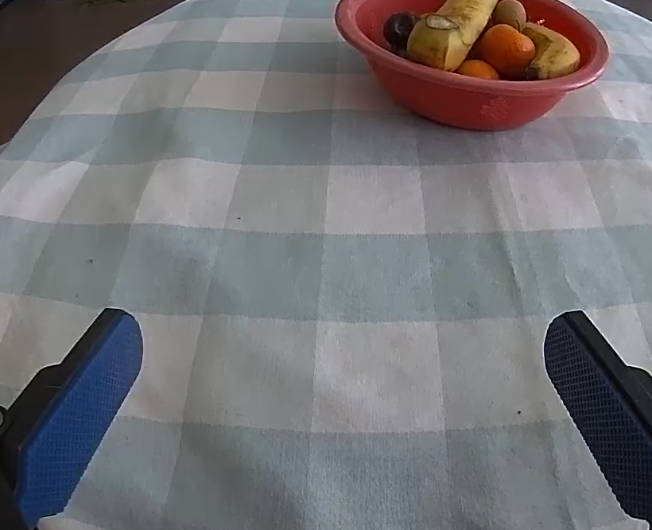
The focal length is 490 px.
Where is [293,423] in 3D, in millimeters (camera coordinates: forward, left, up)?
(194, 14, -65)

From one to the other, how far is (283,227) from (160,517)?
15.8 centimetres

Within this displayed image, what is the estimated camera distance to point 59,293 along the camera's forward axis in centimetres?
23.4

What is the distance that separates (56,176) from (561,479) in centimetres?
33.0

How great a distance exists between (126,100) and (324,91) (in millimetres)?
152

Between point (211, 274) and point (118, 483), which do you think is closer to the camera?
point (118, 483)

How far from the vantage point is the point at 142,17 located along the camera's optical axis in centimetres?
154.9

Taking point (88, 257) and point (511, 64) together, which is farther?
point (511, 64)

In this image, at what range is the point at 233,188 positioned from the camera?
0.914 feet

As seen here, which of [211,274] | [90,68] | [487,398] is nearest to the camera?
[487,398]

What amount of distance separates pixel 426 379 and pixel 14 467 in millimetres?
169

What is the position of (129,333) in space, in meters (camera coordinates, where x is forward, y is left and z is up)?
(0.112, 0.047, -0.018)

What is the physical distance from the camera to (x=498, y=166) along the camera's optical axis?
0.284 meters

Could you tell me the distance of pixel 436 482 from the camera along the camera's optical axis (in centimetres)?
17.6

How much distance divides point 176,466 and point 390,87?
25.3 centimetres

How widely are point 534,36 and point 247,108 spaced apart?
0.220m

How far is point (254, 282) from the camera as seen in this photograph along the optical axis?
0.781 feet

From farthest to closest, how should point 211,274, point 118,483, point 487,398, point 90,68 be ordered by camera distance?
1. point 90,68
2. point 211,274
3. point 487,398
4. point 118,483

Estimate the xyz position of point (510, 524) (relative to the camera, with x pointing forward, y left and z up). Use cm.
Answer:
(15.9, -6.7, -10.2)

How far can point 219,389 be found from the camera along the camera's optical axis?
204mm

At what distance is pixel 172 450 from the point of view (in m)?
0.186

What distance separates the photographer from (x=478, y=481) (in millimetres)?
174

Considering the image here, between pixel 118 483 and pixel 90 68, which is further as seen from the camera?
pixel 90 68
